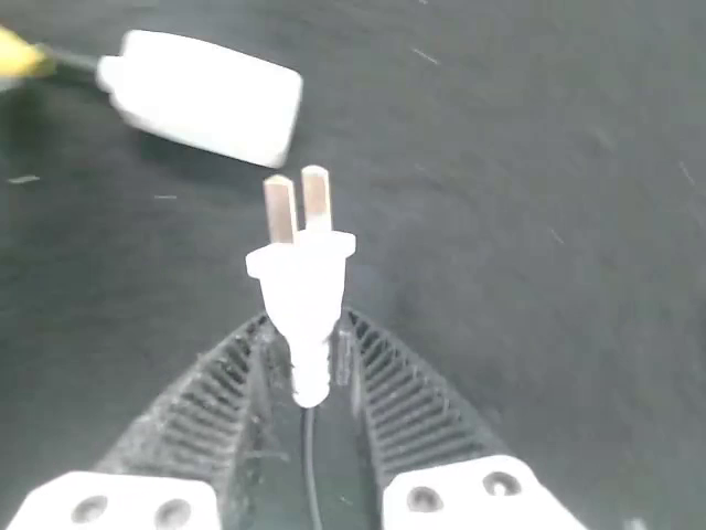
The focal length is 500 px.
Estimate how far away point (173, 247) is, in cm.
17.1
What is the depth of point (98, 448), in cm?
15.9
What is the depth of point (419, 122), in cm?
19.4
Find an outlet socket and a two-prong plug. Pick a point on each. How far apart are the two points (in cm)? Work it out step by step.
Outlet socket: pixel (204, 93), depth ≈ 15.8 cm
Two-prong plug: pixel (300, 271), depth ≈ 11.1 cm
Difference in the image plane ≈ 6.5 cm
Depth difference = 15.8 − 11.1 = 4.7 cm
Straight-line distance = √(difference in the image plane² + depth difference²) = √(6.5² + 4.7²) = 8.0 cm
